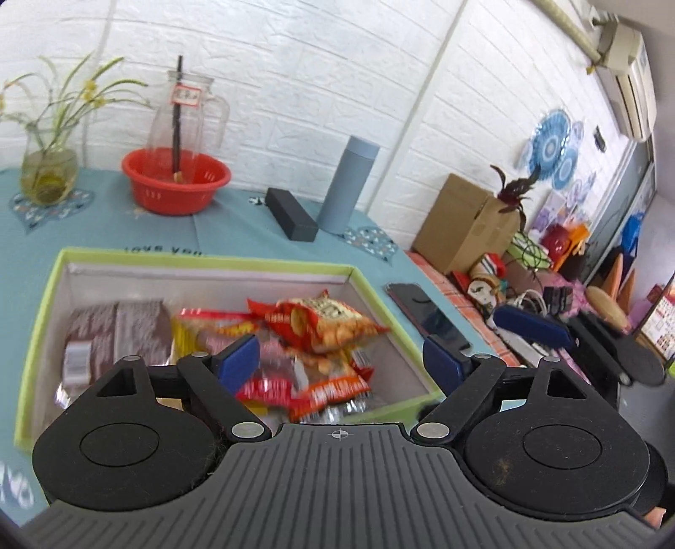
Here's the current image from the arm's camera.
The distance from the red basin @ (177,186) to the red snack bag @ (321,323) is 300 mm.
Looking through the camera, the point at (476,372) is about 86 mm away.
The depth of the red basin @ (177,186) is 378 mm.
Seen from the camera, the counter @ (236,224) lies at a depth of 481 mm.
The vector from the counter @ (236,224) to the green box @ (360,278) has a length of 265 mm.
Of the red snack bag @ (321,323) and the point at (494,299), the camera is farther from the point at (494,299).
